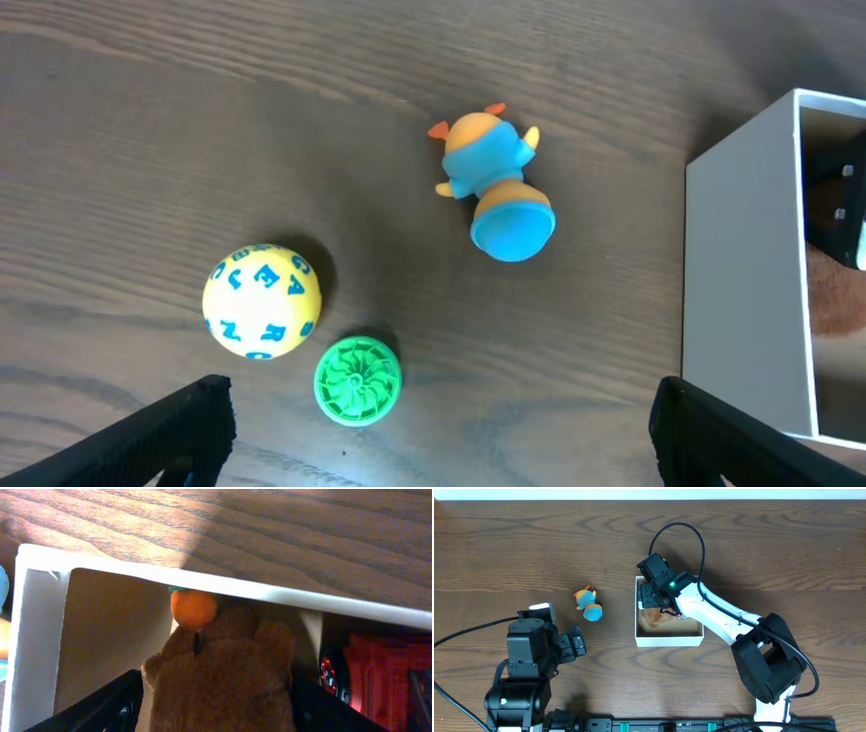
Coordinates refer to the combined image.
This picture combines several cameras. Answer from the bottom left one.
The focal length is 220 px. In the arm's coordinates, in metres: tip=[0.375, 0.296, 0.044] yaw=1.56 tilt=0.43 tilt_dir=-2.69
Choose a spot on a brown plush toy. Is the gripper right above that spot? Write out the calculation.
Brown plush toy: at (223, 671)
Going straight down, the gripper lands at: (213, 690)
Error right in the picture ≈ 0.007 m
Error up in the picture ≈ 0.012 m
Picture right, in the arm's axes = (cos(yaw), sin(yaw)) = (cos(1.56), sin(1.56)) = (0.011, 1.000)
Picture up, in the arm's axes = (-sin(yaw), cos(yaw)) = (-1.000, 0.011)
Move = error right × picture right + error up × picture up = 0.007 × (0.011, 1.000) + 0.012 × (-1.000, 0.011) = (-0.012, 0.007) m
Target = tip + move = (0.375, 0.296) + (-0.012, 0.007) = (0.363, 0.303) m
Distance to move = √((-0.012)² + 0.007²) = 0.014 m
Lined up (within 0.02 m)? 0.014 < 0.02, so yes
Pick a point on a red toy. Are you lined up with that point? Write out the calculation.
Red toy: at (378, 678)
Going straight down, the gripper lands at: (213, 690)
Error right in the picture ≈ 0.069 m
Error up in the picture ≈ 0.007 m
Picture right, in the arm's axes = (cos(yaw), sin(yaw)) = (cos(1.56), sin(1.56)) = (0.011, 1.000)
Picture up, in the arm's axes = (-sin(yaw), cos(yaw)) = (-1.000, 0.011)
Move = error right × picture right + error up × picture up = 0.069 × (0.011, 1.000) + 0.007 × (-1.000, 0.011) = (-0.006, 0.069) m
Target = tip + move = (0.375, 0.296) + (-0.006, 0.069) = (0.369, 0.365) m
Distance to move = √((-0.006)² + 0.069²) = 0.069 m
Lined up (within 0.02 m)? 0.069 ≥ 0.02, so no
